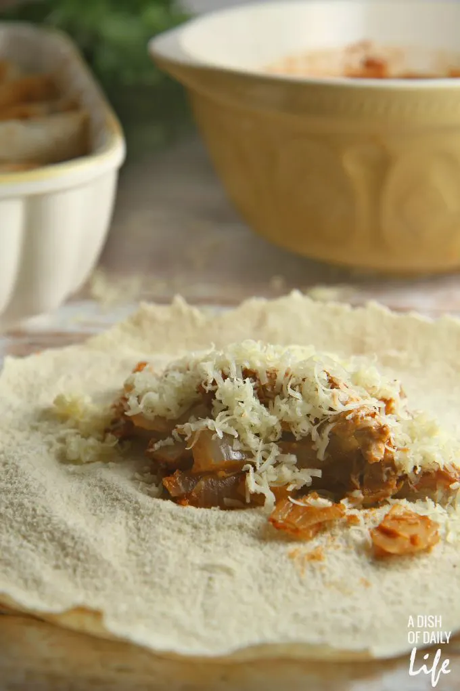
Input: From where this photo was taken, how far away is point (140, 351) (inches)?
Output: roughly 23.6 in
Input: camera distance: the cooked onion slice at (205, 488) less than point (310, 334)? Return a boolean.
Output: true
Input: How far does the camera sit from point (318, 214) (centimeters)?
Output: roughly 68.4 cm
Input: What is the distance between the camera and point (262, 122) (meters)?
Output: roughly 0.662 m
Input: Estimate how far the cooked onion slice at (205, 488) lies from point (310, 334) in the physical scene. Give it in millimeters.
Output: roughly 135 mm
